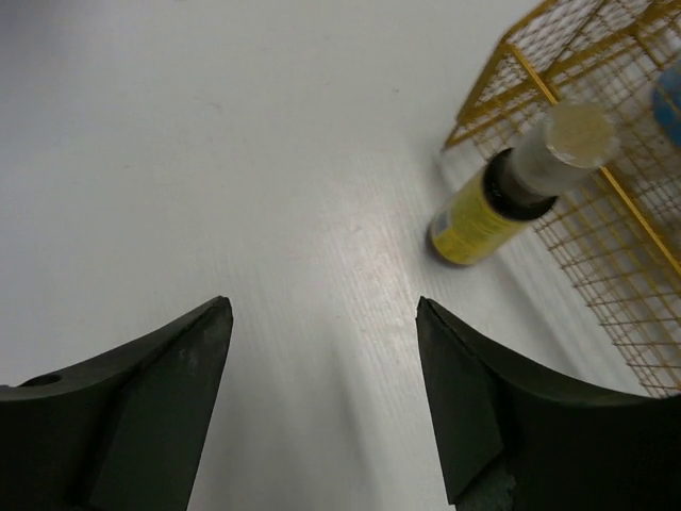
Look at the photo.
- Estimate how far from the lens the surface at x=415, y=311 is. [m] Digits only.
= 0.283
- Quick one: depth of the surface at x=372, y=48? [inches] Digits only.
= 12.7
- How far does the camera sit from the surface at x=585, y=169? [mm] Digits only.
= 146
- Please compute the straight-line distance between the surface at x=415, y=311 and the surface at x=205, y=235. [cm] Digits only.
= 15.4
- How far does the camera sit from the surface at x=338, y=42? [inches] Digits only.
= 12.7
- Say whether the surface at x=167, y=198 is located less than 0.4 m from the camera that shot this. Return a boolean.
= True
